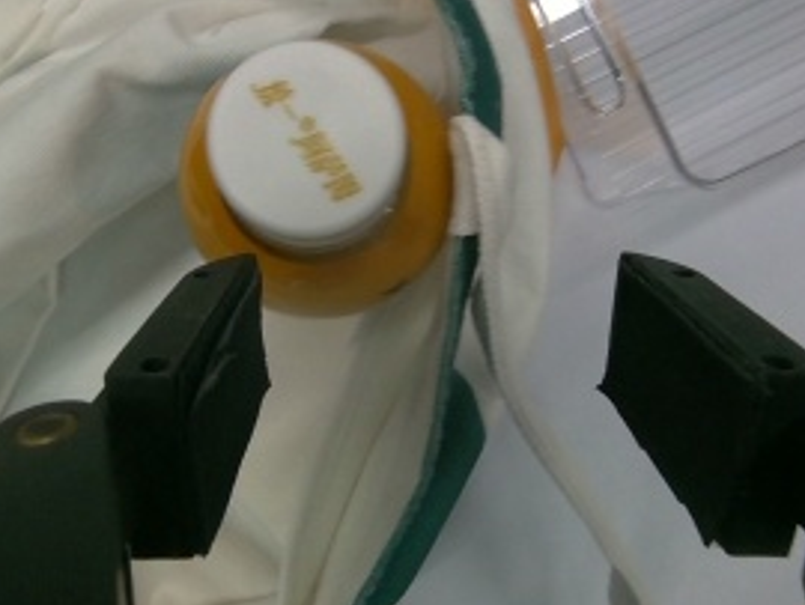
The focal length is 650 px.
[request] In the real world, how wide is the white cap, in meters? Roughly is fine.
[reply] 0.03 m
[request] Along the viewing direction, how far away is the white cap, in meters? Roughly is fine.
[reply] 0.09 m
